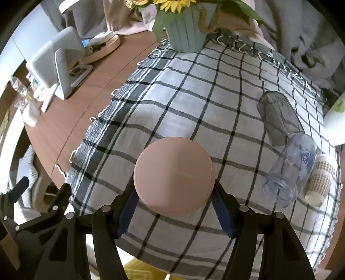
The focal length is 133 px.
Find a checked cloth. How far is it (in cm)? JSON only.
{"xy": [194, 90], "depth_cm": 24.2}
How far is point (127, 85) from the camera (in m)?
0.260
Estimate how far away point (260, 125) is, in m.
0.212
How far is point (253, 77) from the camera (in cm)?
25.8
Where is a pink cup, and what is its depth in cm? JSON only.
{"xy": [174, 175], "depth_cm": 8.9}
